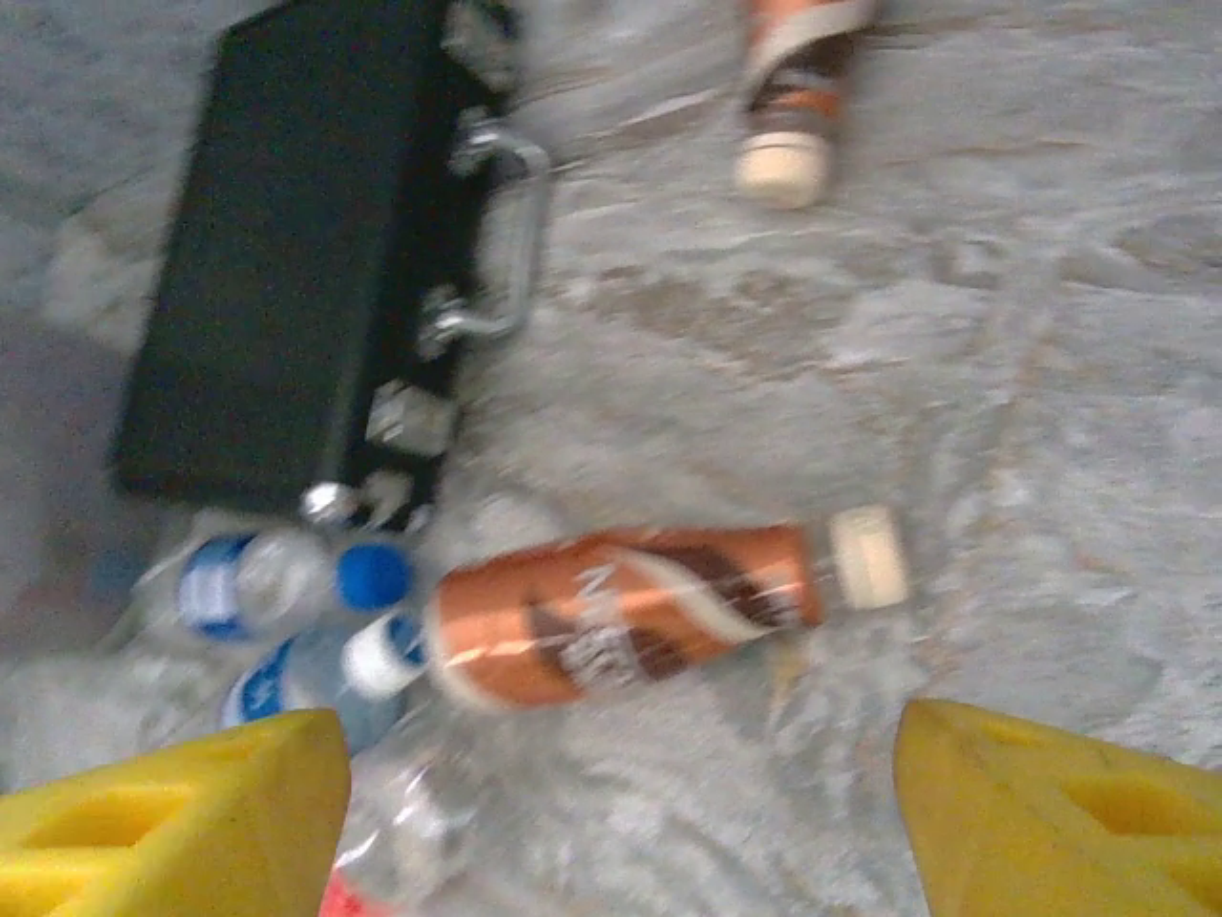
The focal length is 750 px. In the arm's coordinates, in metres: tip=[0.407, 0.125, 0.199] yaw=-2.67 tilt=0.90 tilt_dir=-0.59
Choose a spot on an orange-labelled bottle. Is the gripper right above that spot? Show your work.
Orange-labelled bottle: at (632, 602)
Going straight down, the gripper lands at: (911, 711)
Error right in the picture ≈ -0.069 m
Error up in the picture ≈ 0.035 m
Picture right, in the arm's axes = (cos(yaw), sin(yaw)) = (cos(-2.67), sin(-2.67)) = (-0.891, -0.454)
Picture up, in the arm's axes = (-sin(yaw), cos(yaw)) = (0.454, -0.891)
Move = error right × picture right + error up × picture up = -0.069 × (-0.891, -0.454) + 0.035 × (0.454, -0.891) = (0.077, 0.000) m
Target = tip + move = (0.407, 0.125) + (0.077, 0.000) = (0.484, 0.125) m
Distance to move = √(0.077² + 0.000²) = 0.077 m
Lined up (within 0.02 m)? 0.077 ≥ 0.02, so no
